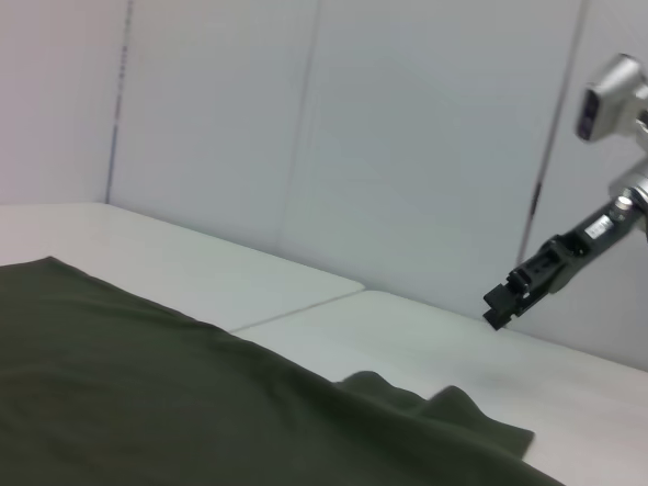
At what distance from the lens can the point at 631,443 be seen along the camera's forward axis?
0.604 m

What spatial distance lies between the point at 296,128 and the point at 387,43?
7.67 inches

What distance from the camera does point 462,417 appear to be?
22.41 inches

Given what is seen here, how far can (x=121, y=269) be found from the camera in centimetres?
85.1

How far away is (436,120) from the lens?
943 millimetres

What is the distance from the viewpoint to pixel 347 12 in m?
0.997

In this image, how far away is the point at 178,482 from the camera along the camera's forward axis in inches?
16.35

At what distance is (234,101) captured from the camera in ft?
3.648

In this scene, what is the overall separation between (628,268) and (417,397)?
0.385 meters

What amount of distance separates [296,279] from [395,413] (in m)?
0.472

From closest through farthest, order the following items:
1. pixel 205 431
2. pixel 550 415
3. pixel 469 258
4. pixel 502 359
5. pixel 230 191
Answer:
pixel 205 431
pixel 550 415
pixel 502 359
pixel 469 258
pixel 230 191

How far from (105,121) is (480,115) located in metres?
0.676

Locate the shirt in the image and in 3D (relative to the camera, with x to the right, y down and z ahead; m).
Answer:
(135, 393), at (-0.147, 0.117, 0.519)

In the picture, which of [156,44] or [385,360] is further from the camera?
[156,44]

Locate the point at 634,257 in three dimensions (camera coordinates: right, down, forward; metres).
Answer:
(0.379, 0.017, 0.831)

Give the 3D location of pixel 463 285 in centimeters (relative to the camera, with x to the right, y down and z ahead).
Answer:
(19.6, 6.0, 94.6)

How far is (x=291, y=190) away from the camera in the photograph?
1.077m

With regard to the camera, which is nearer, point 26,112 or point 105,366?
point 105,366
